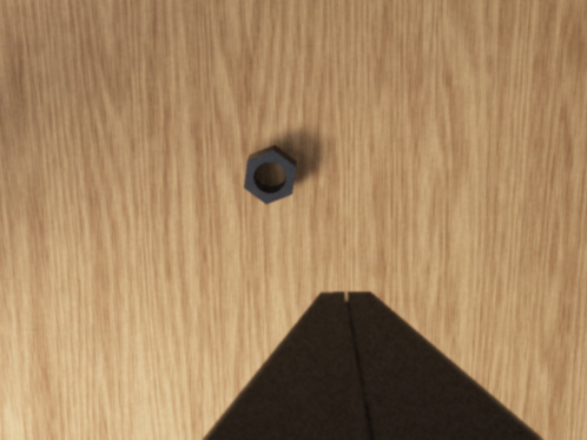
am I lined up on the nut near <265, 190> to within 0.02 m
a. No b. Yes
a
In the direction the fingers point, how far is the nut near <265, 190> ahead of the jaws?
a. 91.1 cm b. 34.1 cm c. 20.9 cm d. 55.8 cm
c
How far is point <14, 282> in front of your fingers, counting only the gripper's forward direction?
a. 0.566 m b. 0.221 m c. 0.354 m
b
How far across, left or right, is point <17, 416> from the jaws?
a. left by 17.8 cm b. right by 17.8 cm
a
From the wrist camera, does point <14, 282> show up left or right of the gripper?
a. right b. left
b
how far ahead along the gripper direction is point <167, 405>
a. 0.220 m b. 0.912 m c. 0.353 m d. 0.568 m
a
